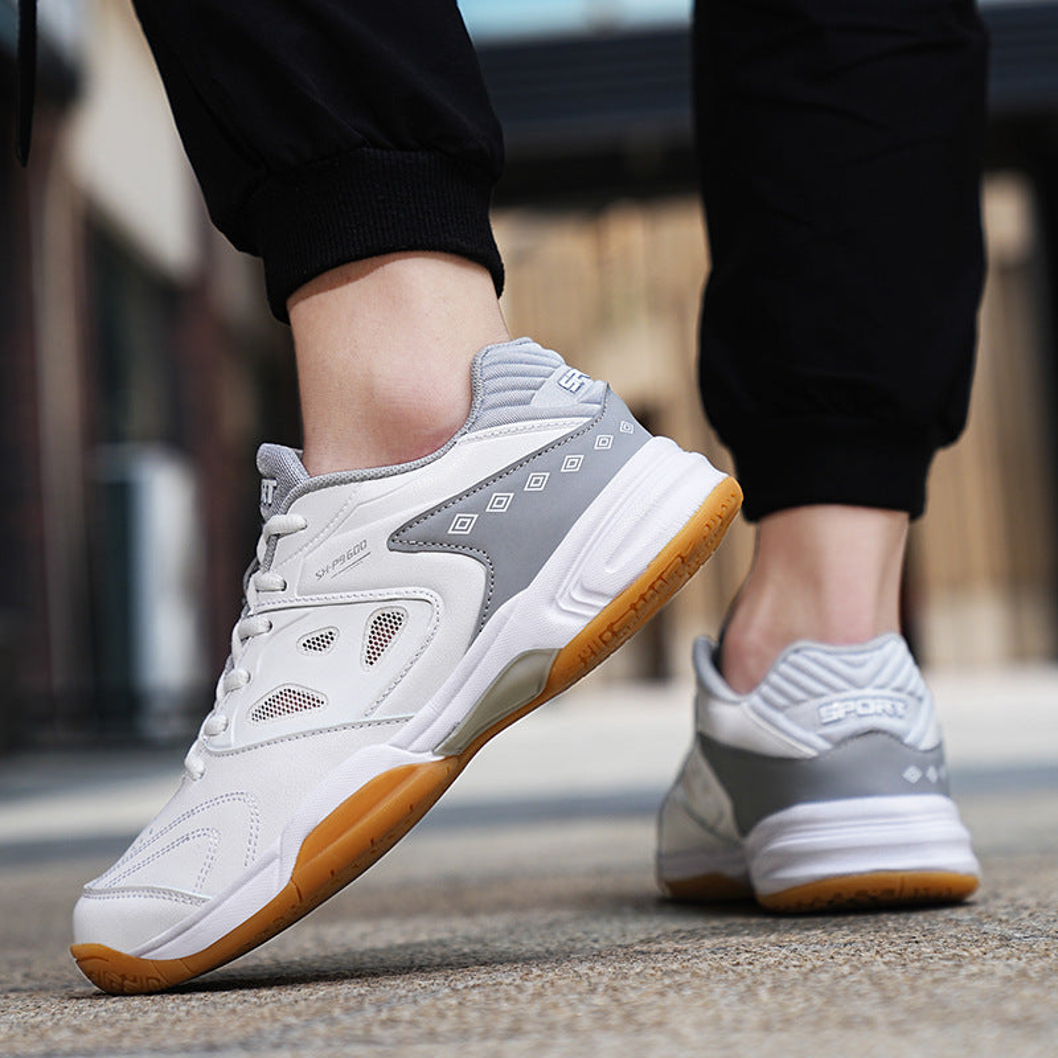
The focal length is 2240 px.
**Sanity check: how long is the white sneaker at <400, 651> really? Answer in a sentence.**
I'd say 0.267 m.

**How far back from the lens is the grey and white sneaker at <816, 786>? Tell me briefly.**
Somewhere near 0.856 m.

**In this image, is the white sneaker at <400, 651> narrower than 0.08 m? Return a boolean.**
False

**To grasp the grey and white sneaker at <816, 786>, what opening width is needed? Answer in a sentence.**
It's about 0.102 m across.

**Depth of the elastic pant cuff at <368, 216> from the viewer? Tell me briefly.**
Around 0.759 m.

